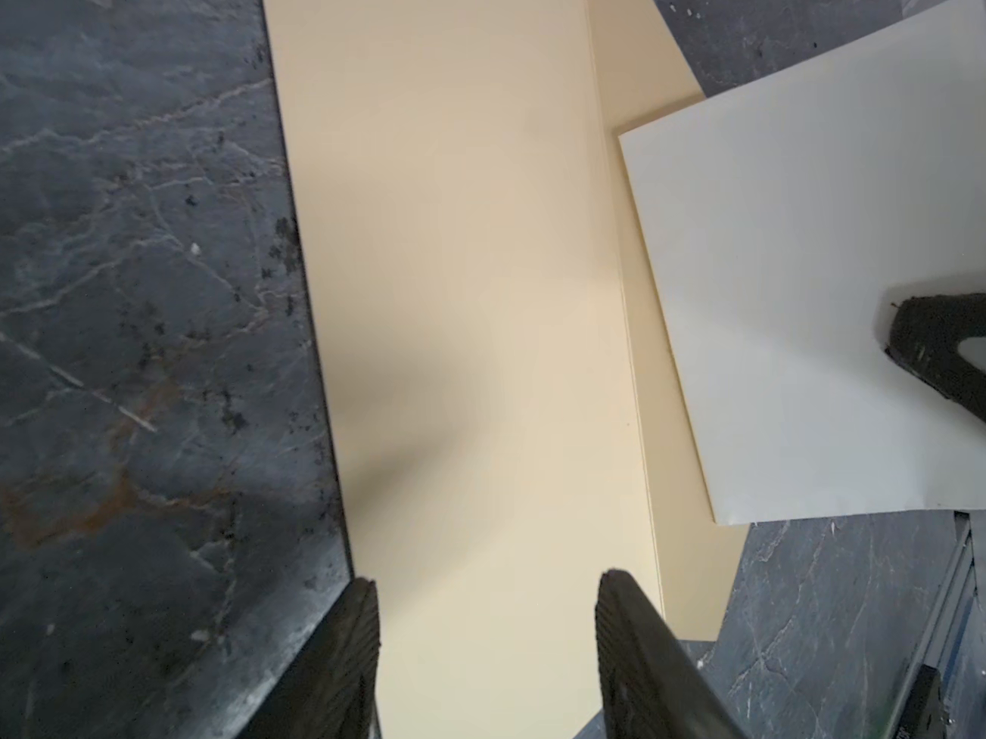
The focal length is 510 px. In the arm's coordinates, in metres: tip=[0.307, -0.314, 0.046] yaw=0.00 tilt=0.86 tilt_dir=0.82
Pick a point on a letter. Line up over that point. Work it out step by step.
Letter: at (825, 282)
Going straight down, the gripper lands at: (399, 566)
Offset right in the image ≈ 0.113 m
Offset up in the image ≈ 0.067 m
Image right, in the arm's axes = (cos(yaw), sin(yaw)) = (cos(0.00), sin(0.00)) = (1.000, 0.000)
Image up, in the arm's axes = (-sin(yaw), cos(yaw)) = (0.000, 1.000)
Move = offset right × image right + offset up × image up = 0.113 × (1.000, 0.000) + 0.067 × (0.000, 1.000) = (0.113, 0.067) m
New position = tip + move = (0.307, -0.314) + (0.113, 0.067) = (0.420, -0.247) m
Distance to move = √(0.113² + 0.067²) = 0.131 m
Lined up before the move (within 0.02 m)? 0.131 ≥ 0.02, so no
